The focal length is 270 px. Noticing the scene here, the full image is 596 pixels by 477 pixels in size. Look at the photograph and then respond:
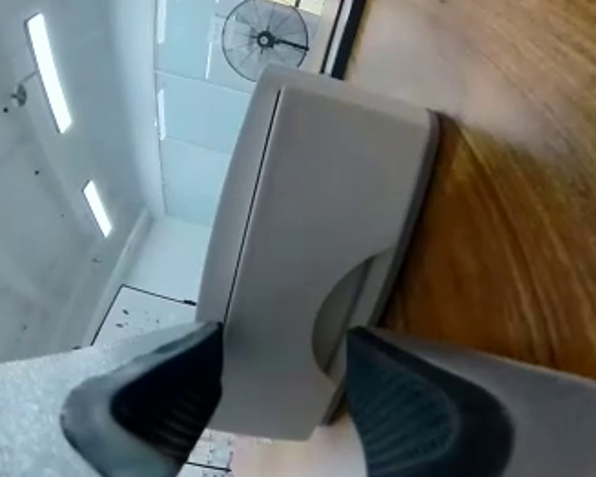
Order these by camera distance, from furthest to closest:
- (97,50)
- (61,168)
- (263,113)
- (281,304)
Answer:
(61,168) → (97,50) → (281,304) → (263,113)

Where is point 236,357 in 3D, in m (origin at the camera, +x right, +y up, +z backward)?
(-0.029, -0.057, -0.127)

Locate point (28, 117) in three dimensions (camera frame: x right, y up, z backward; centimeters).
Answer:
(-313.0, 128.5, -213.8)

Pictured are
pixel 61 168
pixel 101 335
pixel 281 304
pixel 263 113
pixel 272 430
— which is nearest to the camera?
pixel 263 113

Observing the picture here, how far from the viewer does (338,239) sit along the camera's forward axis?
0.109 meters

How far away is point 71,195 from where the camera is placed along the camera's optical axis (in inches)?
136.40

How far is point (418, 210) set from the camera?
0.112 meters

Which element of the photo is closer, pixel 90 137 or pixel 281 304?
pixel 281 304

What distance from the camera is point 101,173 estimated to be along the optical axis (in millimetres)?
3860

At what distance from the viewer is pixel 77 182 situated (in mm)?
3439

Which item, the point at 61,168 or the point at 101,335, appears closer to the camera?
the point at 101,335

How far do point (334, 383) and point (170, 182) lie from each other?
4.979 metres

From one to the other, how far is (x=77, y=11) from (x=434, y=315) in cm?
395.2

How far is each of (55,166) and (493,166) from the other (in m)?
4.426

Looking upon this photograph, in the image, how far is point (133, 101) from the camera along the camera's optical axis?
3127mm

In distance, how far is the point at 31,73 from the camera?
1.858 meters

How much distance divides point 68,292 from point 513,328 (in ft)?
18.871

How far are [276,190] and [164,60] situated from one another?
365.3 centimetres

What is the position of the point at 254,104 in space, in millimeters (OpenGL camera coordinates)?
(-17, 52, -97)

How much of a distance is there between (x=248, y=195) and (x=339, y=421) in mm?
148

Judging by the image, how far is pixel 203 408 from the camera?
0.091m

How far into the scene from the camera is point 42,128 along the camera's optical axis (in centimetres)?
237.0
